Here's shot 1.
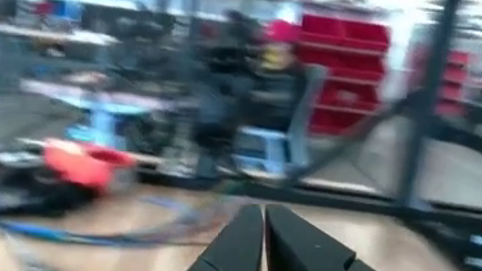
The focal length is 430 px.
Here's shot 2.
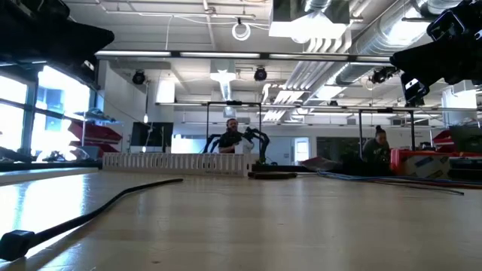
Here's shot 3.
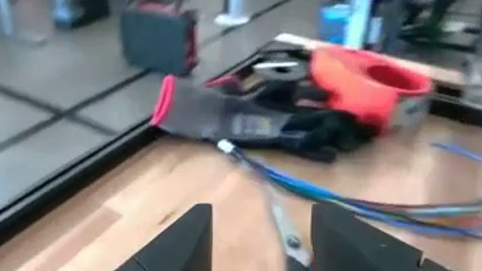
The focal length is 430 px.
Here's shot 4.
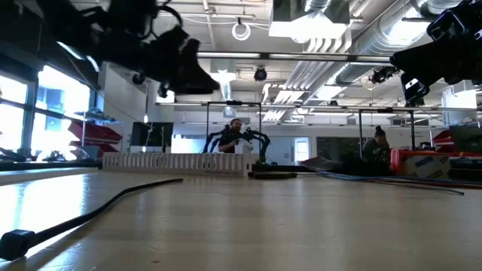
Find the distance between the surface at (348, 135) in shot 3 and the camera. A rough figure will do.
Approximately 0.5 m

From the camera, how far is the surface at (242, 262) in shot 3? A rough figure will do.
Approximately 0.3 m

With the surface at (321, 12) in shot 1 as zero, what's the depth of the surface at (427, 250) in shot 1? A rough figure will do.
Approximately -3.1 m

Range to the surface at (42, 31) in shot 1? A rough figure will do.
Approximately 3.5 m

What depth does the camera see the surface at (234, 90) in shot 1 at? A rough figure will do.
Approximately 0.6 m

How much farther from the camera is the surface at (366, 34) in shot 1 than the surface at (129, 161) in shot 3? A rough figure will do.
3.4 m

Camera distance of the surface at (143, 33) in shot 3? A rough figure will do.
Approximately 2.9 m

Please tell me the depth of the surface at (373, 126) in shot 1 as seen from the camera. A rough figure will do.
Approximately 0.8 m

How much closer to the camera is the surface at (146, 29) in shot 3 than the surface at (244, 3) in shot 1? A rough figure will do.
0.9 m

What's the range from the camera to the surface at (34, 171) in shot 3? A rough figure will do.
Approximately 1.9 m

